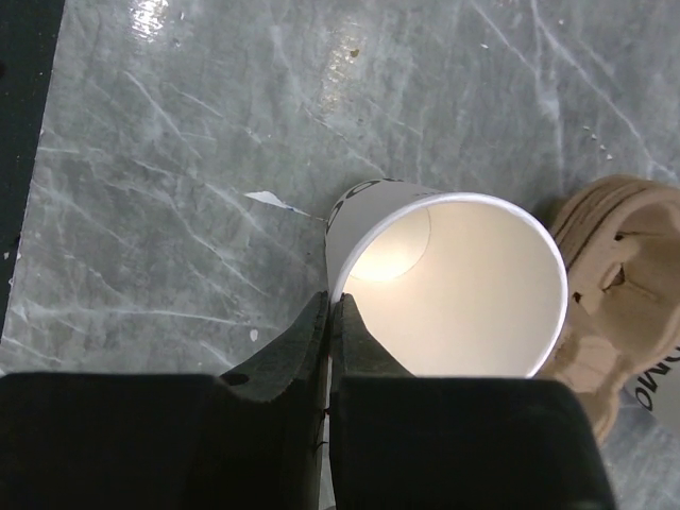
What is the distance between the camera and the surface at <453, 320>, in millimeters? roughly 196 mm
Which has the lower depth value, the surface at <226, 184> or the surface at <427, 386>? the surface at <427, 386>
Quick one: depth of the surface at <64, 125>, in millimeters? roughly 206 mm
